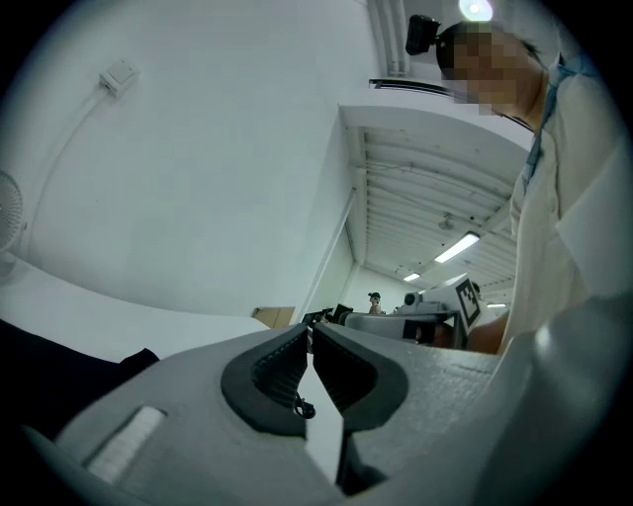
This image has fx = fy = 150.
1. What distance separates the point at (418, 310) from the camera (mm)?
It's about 171 millimeters away.
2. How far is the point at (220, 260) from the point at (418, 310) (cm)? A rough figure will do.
Just about 70 centimeters.
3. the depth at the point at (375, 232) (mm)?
3227 millimeters or so.
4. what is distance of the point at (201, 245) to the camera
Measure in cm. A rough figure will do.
The depth is 50 centimeters.
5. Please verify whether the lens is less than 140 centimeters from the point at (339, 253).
No
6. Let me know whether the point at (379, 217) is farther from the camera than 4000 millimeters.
No
